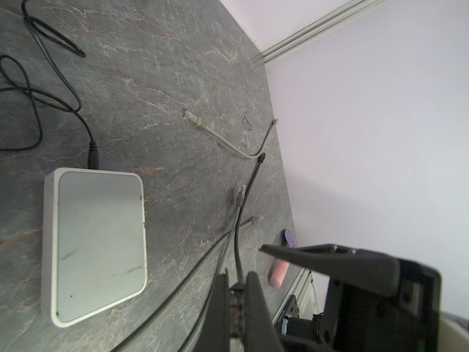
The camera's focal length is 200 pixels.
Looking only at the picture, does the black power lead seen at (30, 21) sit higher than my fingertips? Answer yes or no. Yes.
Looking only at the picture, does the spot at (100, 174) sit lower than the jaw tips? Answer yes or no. No.
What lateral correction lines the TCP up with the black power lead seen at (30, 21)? Left by 16.6 cm.
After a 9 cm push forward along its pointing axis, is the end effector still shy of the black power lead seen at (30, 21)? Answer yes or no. Yes.
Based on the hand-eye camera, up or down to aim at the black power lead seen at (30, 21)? Up.
